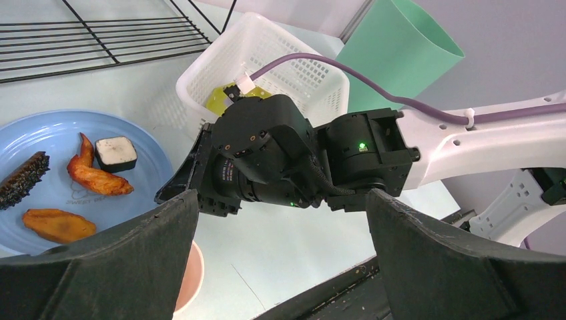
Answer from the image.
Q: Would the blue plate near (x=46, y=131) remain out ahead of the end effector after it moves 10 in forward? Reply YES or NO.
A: NO.
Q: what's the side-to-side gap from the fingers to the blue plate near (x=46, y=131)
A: Left by 11.7 in.
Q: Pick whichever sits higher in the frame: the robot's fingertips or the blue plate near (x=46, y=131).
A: The blue plate near (x=46, y=131).
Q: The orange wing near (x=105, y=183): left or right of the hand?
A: Left.
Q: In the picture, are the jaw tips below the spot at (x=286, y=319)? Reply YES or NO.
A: NO.
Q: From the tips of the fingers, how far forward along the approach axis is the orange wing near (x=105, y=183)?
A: 4.5 in.
